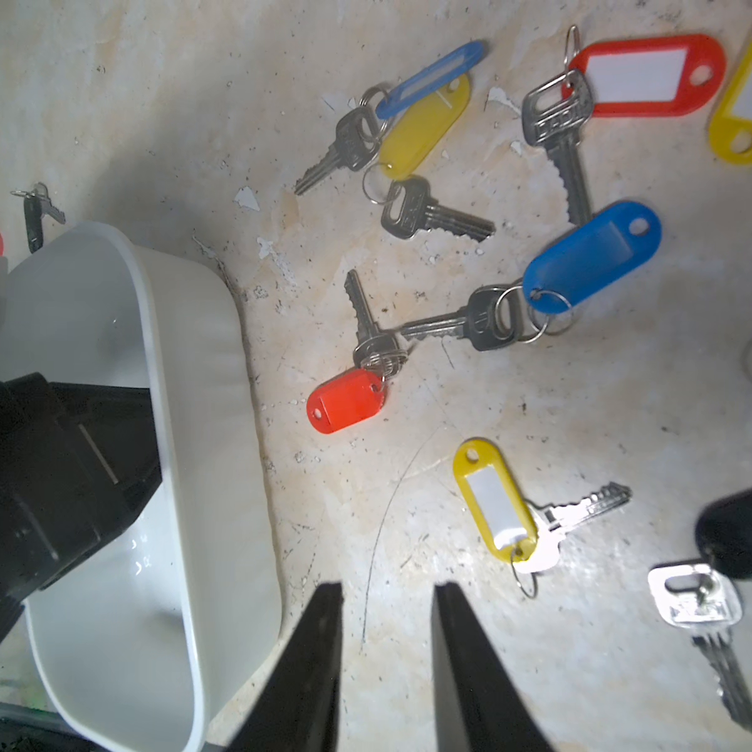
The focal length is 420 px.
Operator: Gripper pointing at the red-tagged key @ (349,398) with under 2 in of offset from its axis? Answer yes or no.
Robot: yes
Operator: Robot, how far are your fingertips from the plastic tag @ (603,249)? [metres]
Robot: Roughly 0.132 m.
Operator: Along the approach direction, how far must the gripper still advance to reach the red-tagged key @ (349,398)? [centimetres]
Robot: 11.3 cm along the approach axis.
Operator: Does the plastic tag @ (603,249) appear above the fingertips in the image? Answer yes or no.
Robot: Yes.
